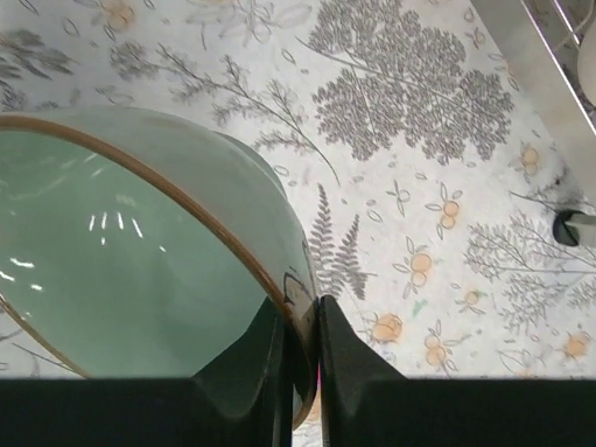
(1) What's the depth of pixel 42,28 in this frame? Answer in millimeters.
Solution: Approx. 239 mm.
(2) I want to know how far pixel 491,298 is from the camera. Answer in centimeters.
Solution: Approx. 31.0 cm.
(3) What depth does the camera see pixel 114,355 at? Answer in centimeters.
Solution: Approx. 18.0 cm.
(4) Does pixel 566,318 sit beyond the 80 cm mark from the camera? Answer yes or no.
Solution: No.
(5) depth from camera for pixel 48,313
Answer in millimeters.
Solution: Approx. 174 mm.
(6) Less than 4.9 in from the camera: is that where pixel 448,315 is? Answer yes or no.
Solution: No.
